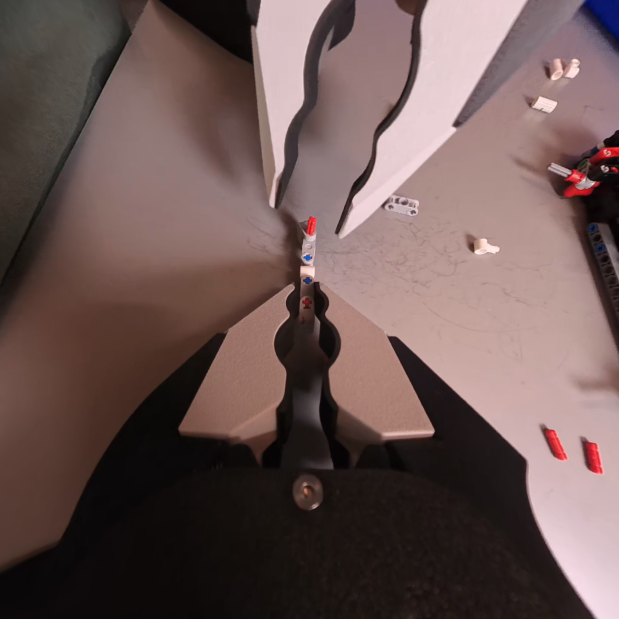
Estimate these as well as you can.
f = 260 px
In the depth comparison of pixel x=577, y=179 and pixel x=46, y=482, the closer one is pixel x=46, y=482.
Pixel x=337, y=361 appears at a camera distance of 84mm.
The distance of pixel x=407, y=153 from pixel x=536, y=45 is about 40mm.
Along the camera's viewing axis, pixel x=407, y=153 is 99mm out.
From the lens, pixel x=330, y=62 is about 220mm away.
